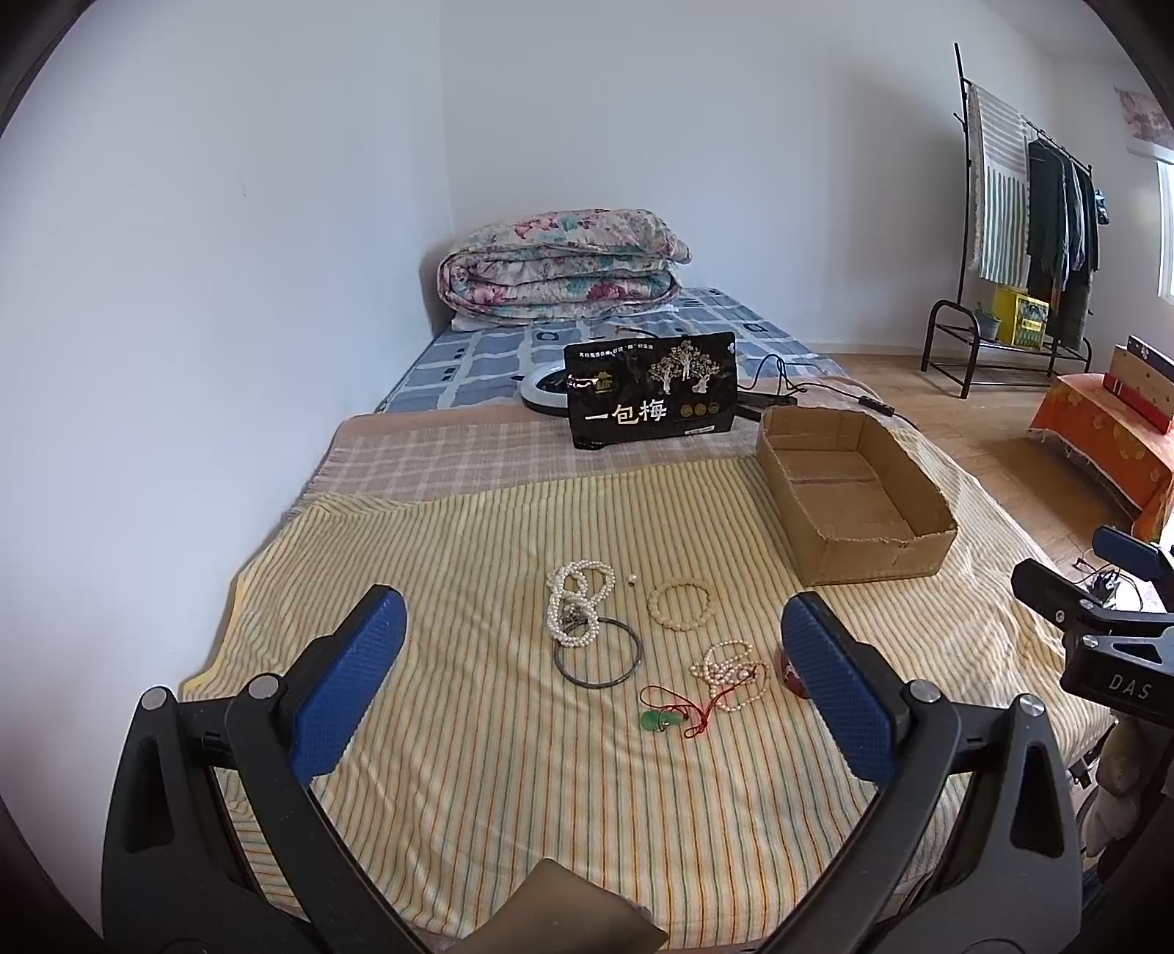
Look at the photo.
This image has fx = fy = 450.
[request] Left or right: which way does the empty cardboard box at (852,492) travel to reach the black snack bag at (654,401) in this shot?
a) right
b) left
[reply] b
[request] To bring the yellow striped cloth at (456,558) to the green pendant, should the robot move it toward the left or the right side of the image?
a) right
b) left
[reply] a
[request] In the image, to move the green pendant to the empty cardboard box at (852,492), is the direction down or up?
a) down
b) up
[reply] b
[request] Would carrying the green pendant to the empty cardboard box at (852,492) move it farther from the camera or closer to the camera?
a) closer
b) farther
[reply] b
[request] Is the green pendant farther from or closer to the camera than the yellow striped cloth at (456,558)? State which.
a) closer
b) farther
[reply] a
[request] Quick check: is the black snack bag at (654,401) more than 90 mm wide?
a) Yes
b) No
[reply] a
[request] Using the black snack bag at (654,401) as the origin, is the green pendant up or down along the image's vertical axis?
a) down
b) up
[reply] a
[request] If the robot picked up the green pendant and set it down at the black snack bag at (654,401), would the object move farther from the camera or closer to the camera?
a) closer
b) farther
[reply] b
